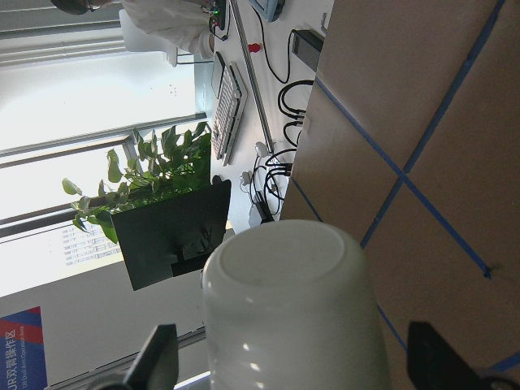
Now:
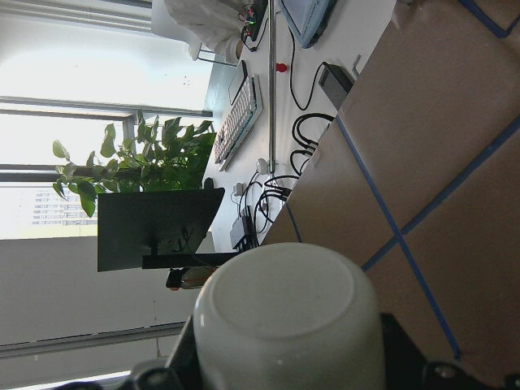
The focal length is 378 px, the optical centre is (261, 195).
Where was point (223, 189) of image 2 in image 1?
[228, 181]
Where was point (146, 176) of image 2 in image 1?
[158, 191]
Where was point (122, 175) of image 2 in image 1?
[134, 195]
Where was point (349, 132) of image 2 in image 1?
[332, 90]
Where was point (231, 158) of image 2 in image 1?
[231, 150]
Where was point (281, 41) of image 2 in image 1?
[248, 21]
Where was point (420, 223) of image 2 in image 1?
[419, 158]
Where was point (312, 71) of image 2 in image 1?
[284, 43]
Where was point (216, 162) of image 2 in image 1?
[218, 158]
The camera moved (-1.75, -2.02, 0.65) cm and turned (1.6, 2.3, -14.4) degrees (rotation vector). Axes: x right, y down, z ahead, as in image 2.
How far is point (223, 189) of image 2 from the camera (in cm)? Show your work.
Match in image 1: (228, 181)
Lens distortion: small
Corrected for the turn = (228, 181) rotated by (-1.6, -2.3, 14.4) degrees = (216, 182)
Shift in x = 216 - 223 = -7 px, too small to triangulate
Depth by eye: about 100.8 cm
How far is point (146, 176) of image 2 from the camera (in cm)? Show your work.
Match in image 1: (158, 191)
Lens distortion: small
Corrected for the turn = (158, 191) rotated by (-1.6, -2.3, 14.4) degrees = (145, 174)
Shift in y = 174 - 176 = -2 px, too small to triangulate
Depth by eye: about 299.3 cm
